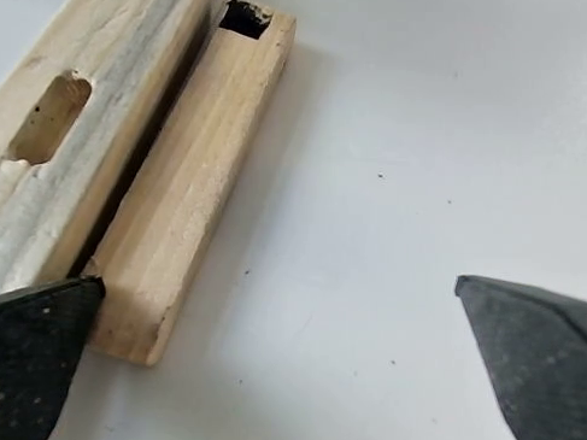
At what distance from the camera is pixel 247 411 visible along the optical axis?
9.6cm

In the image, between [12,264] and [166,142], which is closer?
[12,264]

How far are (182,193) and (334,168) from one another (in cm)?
5.8

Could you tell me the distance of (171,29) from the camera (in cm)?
12.2

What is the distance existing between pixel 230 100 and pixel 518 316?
10.3 cm

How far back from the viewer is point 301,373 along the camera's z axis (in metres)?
0.10

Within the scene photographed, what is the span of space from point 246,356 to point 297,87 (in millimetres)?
107

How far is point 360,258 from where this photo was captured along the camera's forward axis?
124mm

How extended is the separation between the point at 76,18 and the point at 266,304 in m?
0.10

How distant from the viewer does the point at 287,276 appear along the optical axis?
11.7cm

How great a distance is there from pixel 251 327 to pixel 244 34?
0.10m

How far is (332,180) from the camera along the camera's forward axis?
13.7cm

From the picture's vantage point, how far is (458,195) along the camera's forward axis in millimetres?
142

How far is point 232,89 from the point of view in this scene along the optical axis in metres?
0.13

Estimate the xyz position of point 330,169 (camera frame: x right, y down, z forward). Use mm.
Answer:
(14, -19, 139)

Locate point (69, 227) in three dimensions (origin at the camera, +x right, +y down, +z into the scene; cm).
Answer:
(-5.5, 0.2, 9.0)

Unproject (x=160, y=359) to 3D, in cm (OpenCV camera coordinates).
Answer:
(-3.7, 3.9, 9.9)

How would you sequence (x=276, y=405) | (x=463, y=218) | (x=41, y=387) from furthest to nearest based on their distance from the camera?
(x=463, y=218) → (x=276, y=405) → (x=41, y=387)

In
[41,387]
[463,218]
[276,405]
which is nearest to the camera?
[41,387]

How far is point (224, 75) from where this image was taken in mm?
131

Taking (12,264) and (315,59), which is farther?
(315,59)

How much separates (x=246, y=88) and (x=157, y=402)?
0.10 m

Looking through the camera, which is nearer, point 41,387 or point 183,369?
point 41,387
